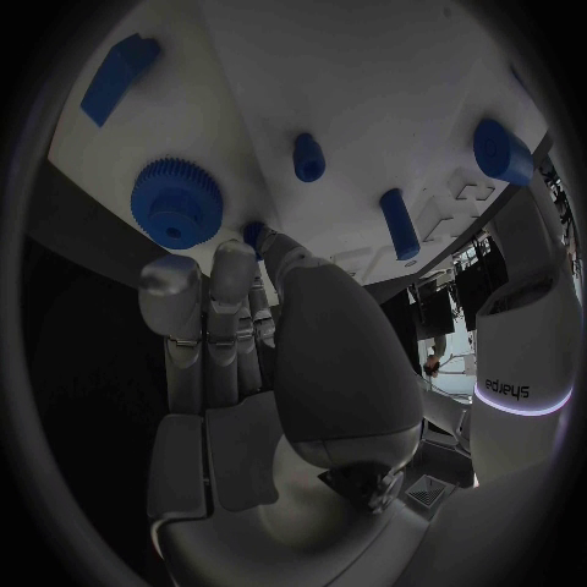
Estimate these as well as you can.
- With depth measured from the camera, does `depth(the short blue peg) > depth(the longer blue cylinder @ 399,221)` hold?
= no
- From the camera's view, a person staring at the longer blue cylinder @ 399,221 hears 'look at the short blue peg'. Which way do they turn, left or right?
= left
- To line the short blue peg up horizontally with the blue gear in the image, which way should it not slide, right or left?
= right
- If the two objects were slid sideways until they lined up along the camera's line of sight, which would block the other from view, the longer blue cylinder @ 399,221 or the short blue peg?
= the short blue peg
- If the robot shifts sideways to the camera's right, does it go toward or away from the longer blue cylinder @ 399,221?
= toward
- Taking x to grow rightward, would the offset dx = x_centre - x_object for the blue gear be negative or positive?
= positive
